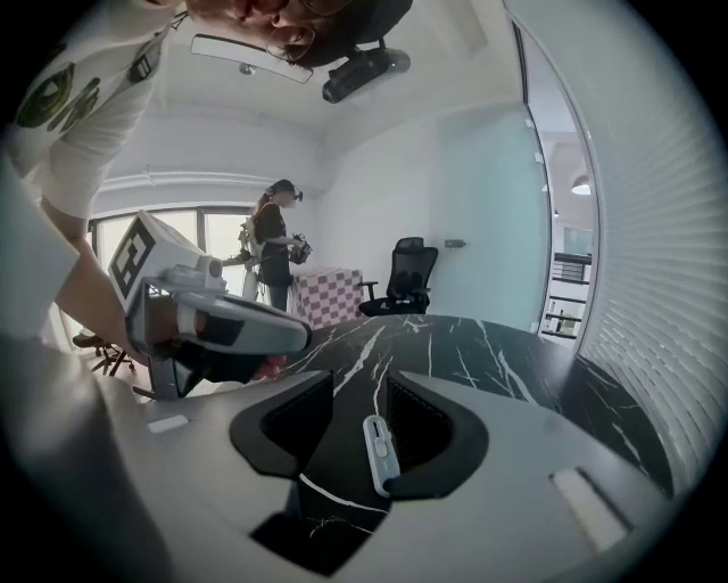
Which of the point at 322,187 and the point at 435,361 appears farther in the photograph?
the point at 322,187

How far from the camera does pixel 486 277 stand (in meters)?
1.416

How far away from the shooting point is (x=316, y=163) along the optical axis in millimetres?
2748

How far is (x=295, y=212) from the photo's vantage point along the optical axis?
2825 mm

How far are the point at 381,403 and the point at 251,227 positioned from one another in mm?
1541

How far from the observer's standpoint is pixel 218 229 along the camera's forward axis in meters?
2.223

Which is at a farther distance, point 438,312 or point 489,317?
point 438,312

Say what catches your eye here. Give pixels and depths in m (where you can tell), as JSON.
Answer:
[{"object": "knife", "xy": [379, 454]}, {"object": "bench", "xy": [478, 353], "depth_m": 0.349}]

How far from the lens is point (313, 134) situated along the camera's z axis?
2.568 meters

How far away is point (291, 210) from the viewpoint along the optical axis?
2.777 metres

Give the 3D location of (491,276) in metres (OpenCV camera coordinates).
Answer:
(1.173, -0.112, 1.380)

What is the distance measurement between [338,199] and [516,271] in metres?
2.626

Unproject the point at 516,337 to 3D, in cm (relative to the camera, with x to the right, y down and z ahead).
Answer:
(42.9, 14.0, 38.3)

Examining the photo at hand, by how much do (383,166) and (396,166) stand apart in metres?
0.204

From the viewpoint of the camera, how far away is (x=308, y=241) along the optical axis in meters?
3.096

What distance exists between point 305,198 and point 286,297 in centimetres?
229.4

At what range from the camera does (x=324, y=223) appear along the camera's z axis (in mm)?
2982

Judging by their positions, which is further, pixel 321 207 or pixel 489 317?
pixel 321 207
